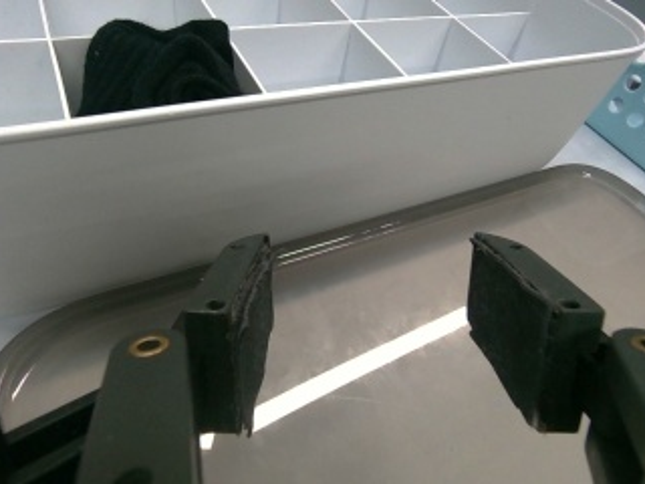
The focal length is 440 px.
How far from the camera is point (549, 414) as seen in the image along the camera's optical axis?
2.98 inches

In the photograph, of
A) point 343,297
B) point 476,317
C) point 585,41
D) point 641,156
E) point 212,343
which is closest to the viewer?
point 212,343

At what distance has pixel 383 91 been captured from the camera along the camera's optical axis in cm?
13.1

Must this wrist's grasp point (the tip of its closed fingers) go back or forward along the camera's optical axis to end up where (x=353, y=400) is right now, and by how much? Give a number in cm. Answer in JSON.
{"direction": "forward", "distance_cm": 3.4}

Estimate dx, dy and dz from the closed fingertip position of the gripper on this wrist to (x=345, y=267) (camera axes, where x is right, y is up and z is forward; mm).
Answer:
(-1, -3, 68)

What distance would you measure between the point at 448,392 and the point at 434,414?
1.1 cm

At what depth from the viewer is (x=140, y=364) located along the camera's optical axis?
0.062m

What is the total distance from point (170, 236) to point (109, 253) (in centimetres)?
1.8

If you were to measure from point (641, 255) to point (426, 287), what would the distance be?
0.406 feet

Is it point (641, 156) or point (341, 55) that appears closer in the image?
point (341, 55)

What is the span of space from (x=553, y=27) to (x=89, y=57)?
0.233m

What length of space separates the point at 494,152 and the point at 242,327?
0.161m

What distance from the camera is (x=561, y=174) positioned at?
24.5 centimetres

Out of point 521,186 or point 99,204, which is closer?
point 99,204

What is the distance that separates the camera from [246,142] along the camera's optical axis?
0.122m

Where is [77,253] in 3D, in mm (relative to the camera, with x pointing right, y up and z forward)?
(-72, -3, 128)

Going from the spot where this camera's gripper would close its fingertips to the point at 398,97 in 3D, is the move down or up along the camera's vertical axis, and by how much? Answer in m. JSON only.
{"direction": "up", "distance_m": 0.052}

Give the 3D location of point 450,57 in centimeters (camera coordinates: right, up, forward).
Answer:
(6.9, 9.9, 23.3)

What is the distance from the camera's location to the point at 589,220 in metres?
0.227

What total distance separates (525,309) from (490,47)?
0.174m

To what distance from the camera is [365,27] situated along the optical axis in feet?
0.675

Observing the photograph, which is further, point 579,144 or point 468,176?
point 579,144

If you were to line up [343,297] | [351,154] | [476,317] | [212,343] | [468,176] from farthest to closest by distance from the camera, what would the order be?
1. [468,176]
2. [343,297]
3. [351,154]
4. [476,317]
5. [212,343]

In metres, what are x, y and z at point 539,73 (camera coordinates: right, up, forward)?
(0.081, 0.063, 0.161)

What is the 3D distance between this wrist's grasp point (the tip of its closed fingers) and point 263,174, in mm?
47

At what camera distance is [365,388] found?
15.0cm

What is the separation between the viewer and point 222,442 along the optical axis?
13.2 cm
